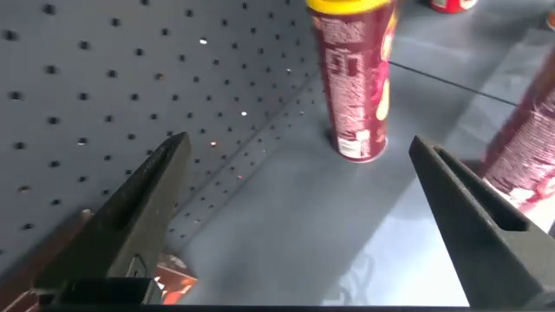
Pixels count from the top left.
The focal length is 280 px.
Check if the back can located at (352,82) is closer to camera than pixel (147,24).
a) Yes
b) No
b
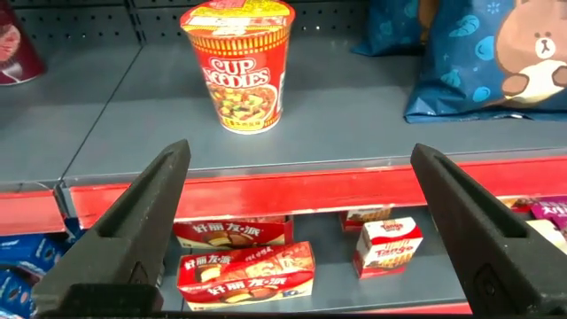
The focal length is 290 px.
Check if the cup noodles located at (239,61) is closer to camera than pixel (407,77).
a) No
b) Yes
b
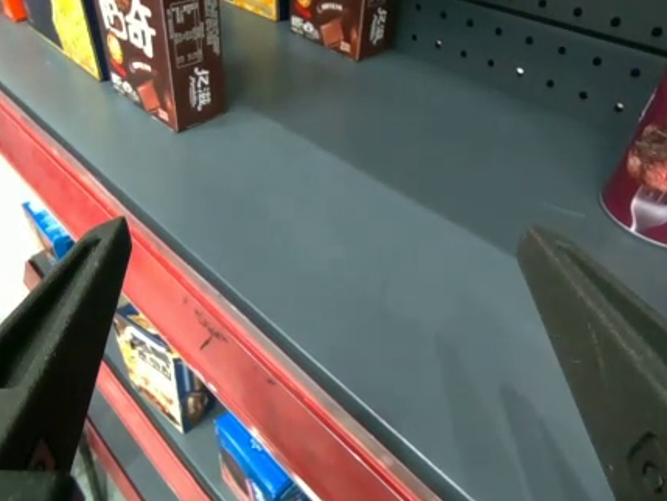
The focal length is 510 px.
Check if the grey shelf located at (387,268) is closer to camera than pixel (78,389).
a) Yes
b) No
b
